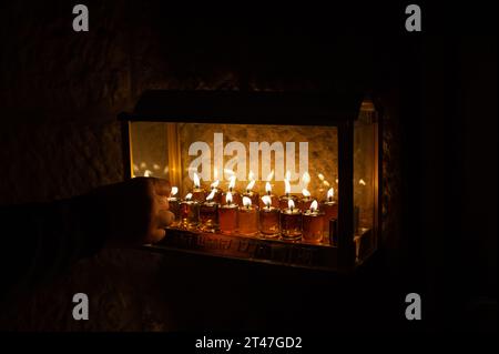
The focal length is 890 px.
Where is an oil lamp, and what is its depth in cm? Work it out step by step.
Location: (329, 209)
Edge pixels: (327, 234), (332, 188)
Span in the image = sqrt((332 - 327)**2 + (234 - 188)**2) = 46 px
Real span ~ 7.2 cm
Depth = focal length * real span / span in the image = 890 * 7.2 / 46 = 139.3 cm
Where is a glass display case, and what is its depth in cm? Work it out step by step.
Location: (262, 173)
Edge pixels: (124, 140), (377, 200)
Span in the image = sqrt((377 - 124)**2 + (200 - 140)**2) = 260 px
Real span ~ 41.0 cm
Depth = focal length * real span / span in the image = 890 * 41.0 / 260 = 140.3 cm
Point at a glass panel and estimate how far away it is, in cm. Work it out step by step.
Location: (244, 167)
Edge pixels: (131, 149), (335, 193)
Span in the image = sqrt((335 - 131)**2 + (193 - 149)**2) = 209 px
Real span ~ 34.2 cm
Depth = focal length * real span / span in the image = 890 * 34.2 / 209 = 145.6 cm
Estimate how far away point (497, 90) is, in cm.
129.5
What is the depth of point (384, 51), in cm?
135.2
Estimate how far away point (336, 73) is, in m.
1.385
